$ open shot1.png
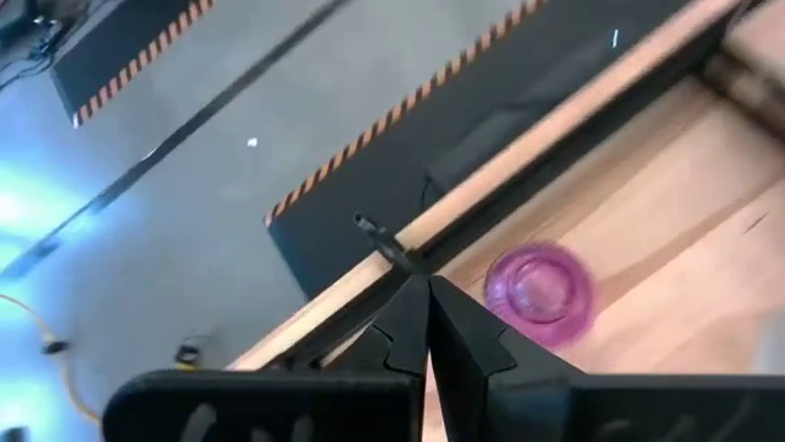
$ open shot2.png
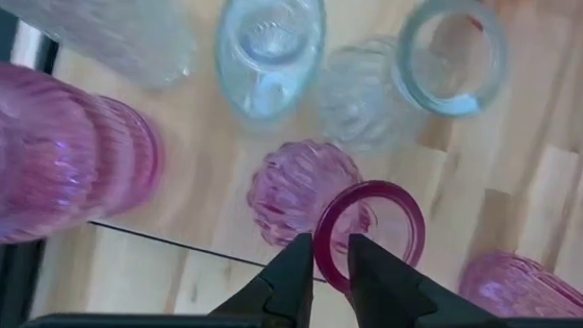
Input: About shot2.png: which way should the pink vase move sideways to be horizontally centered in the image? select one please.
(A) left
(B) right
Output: (B) right
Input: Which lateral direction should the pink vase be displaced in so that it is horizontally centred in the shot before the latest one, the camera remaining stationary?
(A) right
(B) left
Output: (B) left
